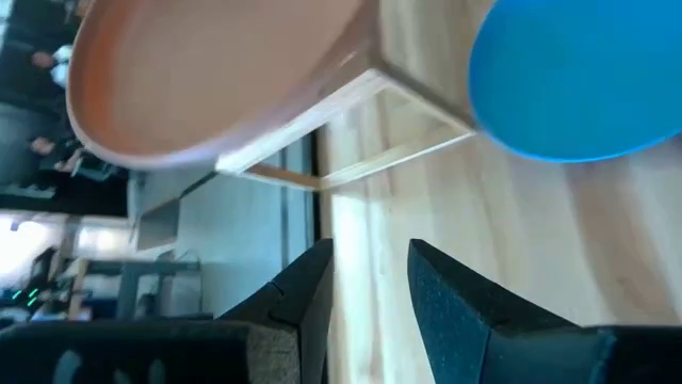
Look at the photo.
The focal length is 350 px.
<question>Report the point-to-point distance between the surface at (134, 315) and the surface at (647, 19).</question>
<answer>3.13 metres</answer>
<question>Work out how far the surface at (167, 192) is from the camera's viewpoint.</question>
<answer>3.90 metres</answer>
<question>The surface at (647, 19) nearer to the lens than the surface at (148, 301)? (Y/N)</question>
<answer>Y</answer>
